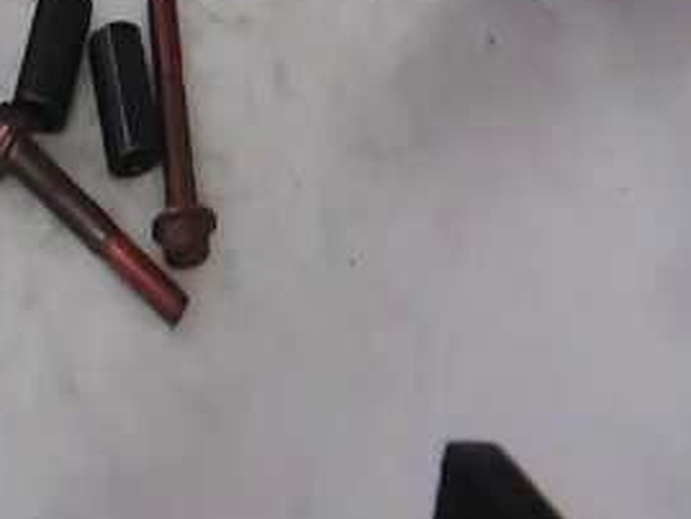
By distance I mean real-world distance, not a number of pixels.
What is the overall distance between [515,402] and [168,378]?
0.287 ft

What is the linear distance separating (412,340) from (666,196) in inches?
3.30

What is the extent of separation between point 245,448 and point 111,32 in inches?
4.39

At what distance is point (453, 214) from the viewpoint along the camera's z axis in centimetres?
34.1

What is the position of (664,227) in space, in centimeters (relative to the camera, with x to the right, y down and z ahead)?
(8.4, -0.9, 35.5)

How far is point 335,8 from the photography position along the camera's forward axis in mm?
348

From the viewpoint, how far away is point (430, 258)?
1.102ft

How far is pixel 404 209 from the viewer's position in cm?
33.8

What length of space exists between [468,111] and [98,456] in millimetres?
135

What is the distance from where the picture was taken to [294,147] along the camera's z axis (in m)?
0.33

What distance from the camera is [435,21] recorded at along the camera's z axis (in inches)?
13.95

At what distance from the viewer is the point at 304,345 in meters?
0.32

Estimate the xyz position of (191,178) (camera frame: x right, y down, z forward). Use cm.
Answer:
(-3.9, -2.0, 32.1)

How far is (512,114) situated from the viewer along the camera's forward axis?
353 millimetres

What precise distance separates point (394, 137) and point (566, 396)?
0.08 m

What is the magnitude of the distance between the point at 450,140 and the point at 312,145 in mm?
38

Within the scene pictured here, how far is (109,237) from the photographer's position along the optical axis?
1.012 ft

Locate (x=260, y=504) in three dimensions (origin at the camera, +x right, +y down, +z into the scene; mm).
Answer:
(-21, 58, 309)
